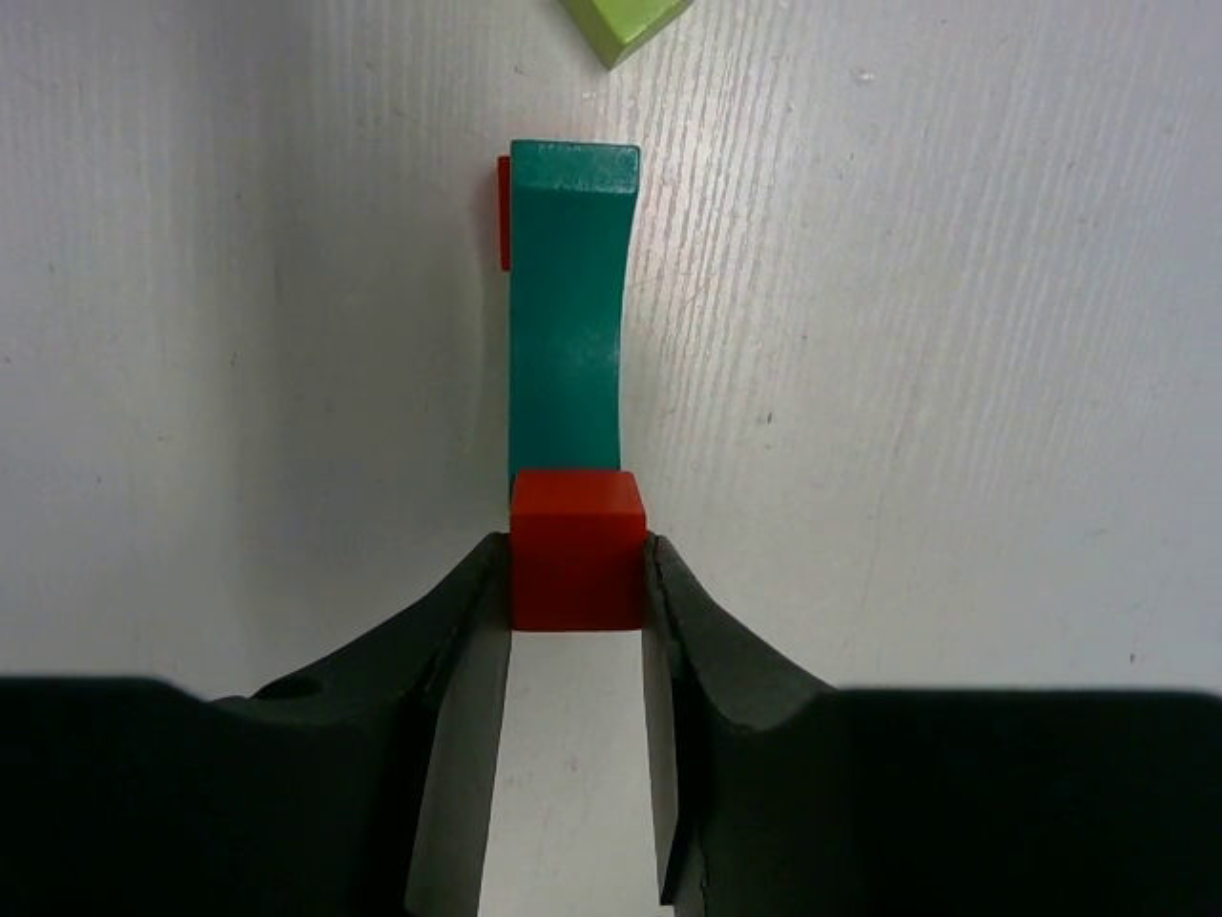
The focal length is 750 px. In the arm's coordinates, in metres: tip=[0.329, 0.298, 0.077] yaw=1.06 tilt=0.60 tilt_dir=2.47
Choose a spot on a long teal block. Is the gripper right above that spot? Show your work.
Long teal block: pixel (569, 190)
Where the gripper would land: (579, 553)
Error right in the picture ≈ -0.001 m
Error up in the picture ≈ 0.069 m
Picture right, in the arm's axes = (cos(yaw), sin(yaw)) = (cos(1.06), sin(1.06)) = (0.489, 0.872)
Picture up, in the arm's axes = (-sin(yaw), cos(yaw)) = (-0.872, 0.489)
Move = error right × picture right + error up × picture up = -0.001 × (0.489, 0.872) + 0.069 × (-0.872, 0.489) = (-0.061, 0.033) m
New position = tip + move = (0.329, 0.298) + (-0.061, 0.033) = (0.268, 0.331) m
Distance to move = √((-0.061)² + 0.033²) = 0.069 m
Lined up (within 0.02 m)? 0.069 ≥ 0.02, so no
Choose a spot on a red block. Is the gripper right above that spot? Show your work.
Red block: pixel (579, 533)
Where the gripper would land: (579, 553)
Error right in the picture ≈ -0.001 m
Error up in the picture ≈ 0.008 m
Picture right, in the arm's axes = (cos(yaw), sin(yaw)) = (cos(1.06), sin(1.06)) = (0.489, 0.872)
Picture up, in the arm's axes = (-sin(yaw), cos(yaw)) = (-0.872, 0.489)
Move = error right × picture right + error up × picture up = -0.001 × (0.489, 0.872) + 0.008 × (-0.872, 0.489) = (-0.007, 0.003) m
New position = tip + move = (0.329, 0.298) + (-0.007, 0.003) = (0.322, 0.301) m
Distance to move = √((-0.007)² + 0.003²) = 0.008 m
Lined up (within 0.02 m)? 0.008 < 0.02, so yes
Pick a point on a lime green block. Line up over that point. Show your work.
Lime green block: pixel (621, 39)
Where the gripper would land: (579, 553)
Error right in the picture ≈ 0.011 m
Error up in the picture ≈ 0.100 m
Picture right, in the arm's axes = (cos(yaw), sin(yaw)) = (cos(1.06), sin(1.06)) = (0.489, 0.872)
Picture up, in the arm's axes = (-sin(yaw), cos(yaw)) = (-0.872, 0.489)
Move = error right × picture right + error up × picture up = 0.011 × (0.489, 0.872) + 0.100 × (-0.872, 0.489) = (-0.082, 0.058) m
New position = tip + move = (0.329, 0.298) + (-0.082, 0.058) = (0.247, 0.356) m
Distance to move = √((-0.082)² + 0.058²) = 0.100 m
Already lined up (within 0.02 m)? 0.100 ≥ 0.02, so no
